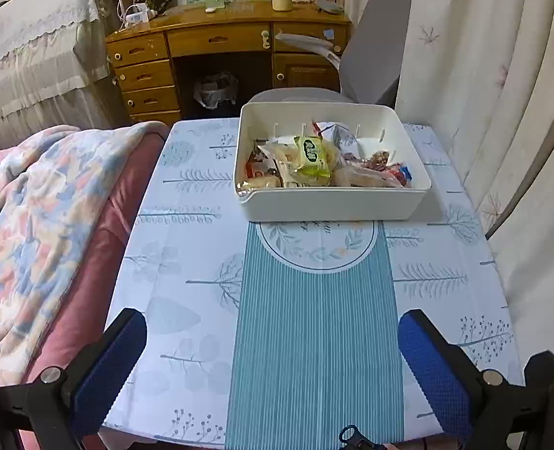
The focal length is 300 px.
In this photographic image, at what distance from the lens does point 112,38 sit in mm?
1108

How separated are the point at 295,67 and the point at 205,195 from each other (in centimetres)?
102.4

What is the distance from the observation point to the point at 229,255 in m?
0.466

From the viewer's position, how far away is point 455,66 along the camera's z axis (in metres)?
0.518

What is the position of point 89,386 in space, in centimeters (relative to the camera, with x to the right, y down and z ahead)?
(-5.4, 4.7, 6.5)

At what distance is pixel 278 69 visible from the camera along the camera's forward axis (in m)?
1.281

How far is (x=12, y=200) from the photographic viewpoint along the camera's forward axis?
27.14 inches

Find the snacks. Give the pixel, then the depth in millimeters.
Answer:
[320, 162], 446 millimeters

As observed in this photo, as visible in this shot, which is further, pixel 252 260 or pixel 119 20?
pixel 119 20

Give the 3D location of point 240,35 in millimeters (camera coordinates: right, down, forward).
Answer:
(-159, -846, 1151)

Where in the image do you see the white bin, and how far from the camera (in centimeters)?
(334, 201), 45.1 centimeters

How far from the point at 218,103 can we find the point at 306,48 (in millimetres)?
765

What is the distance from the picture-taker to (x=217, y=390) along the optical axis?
0.341 m

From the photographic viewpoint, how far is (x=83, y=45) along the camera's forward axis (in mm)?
1081

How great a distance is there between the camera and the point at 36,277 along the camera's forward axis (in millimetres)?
536

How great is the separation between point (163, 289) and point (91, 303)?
0.308 metres

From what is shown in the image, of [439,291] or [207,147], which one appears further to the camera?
[207,147]

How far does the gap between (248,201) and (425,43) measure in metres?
0.528

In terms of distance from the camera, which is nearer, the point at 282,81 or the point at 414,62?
the point at 414,62
